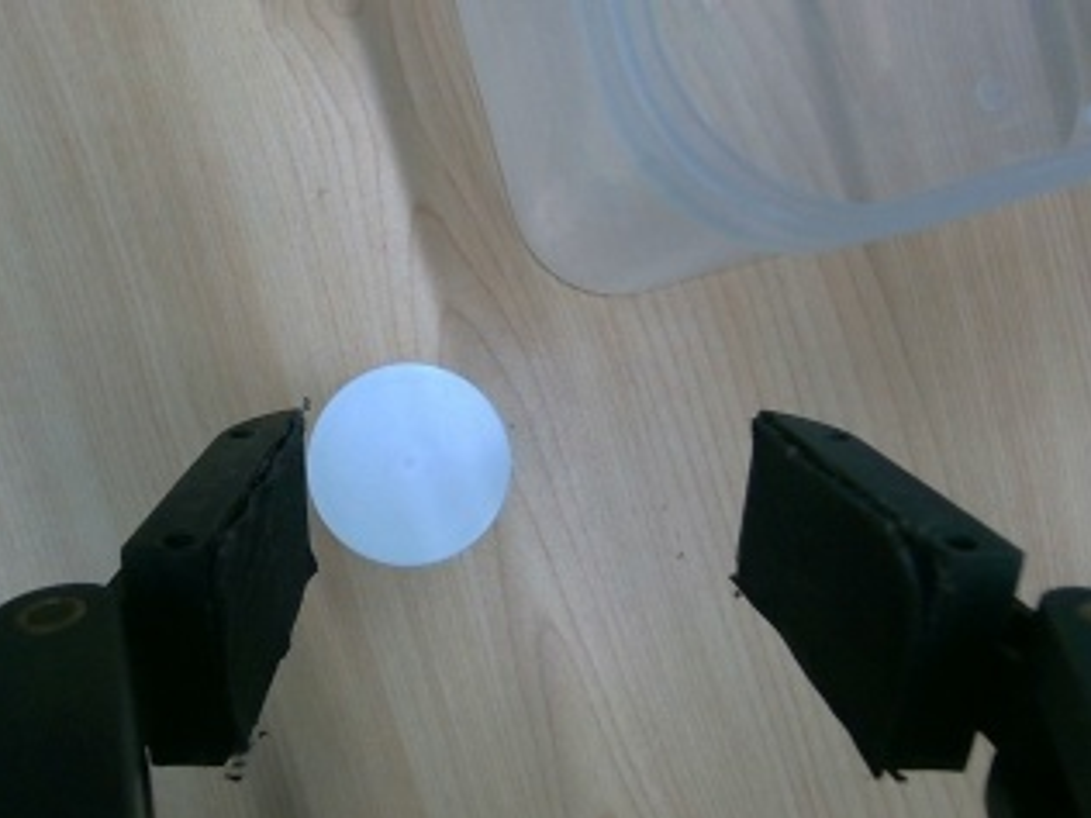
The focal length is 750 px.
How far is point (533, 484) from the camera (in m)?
0.20
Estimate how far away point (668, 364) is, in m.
0.21
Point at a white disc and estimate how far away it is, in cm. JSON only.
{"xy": [409, 460], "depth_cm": 14.6}
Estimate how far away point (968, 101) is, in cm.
21.9
